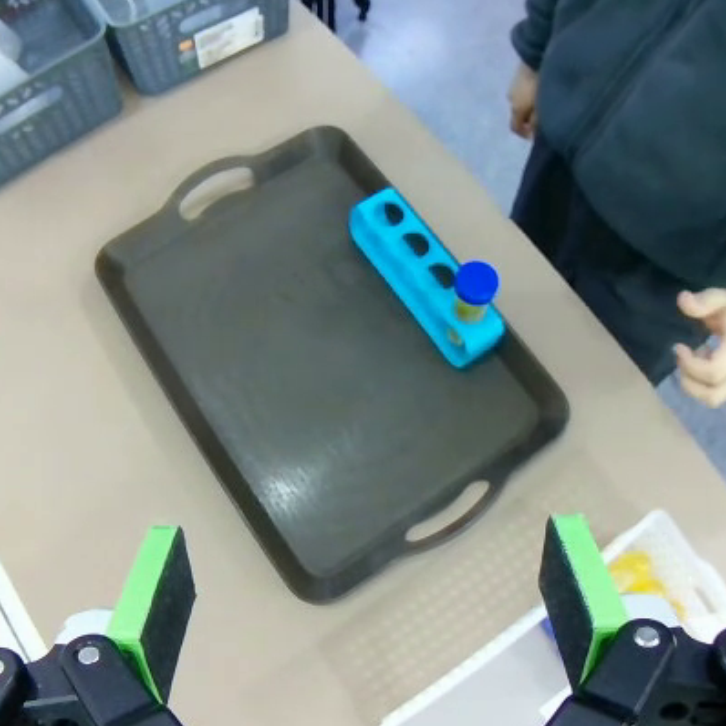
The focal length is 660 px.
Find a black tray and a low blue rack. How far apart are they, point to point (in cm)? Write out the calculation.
Black tray: pixel (321, 404), depth ≈ 57.8 cm
Low blue rack: pixel (385, 227), depth ≈ 57.9 cm
Gap in the image plane ≈ 16.5 cm
Depth gap = 57.9 − 57.8 = 0.1 cm
Straight-line distance = √(gap in the image plane² + depth gap²) = √(16.5² + 0.1²) = 16.5 cm
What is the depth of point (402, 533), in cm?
53.8
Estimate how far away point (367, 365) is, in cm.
59.0
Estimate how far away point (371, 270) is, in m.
0.624
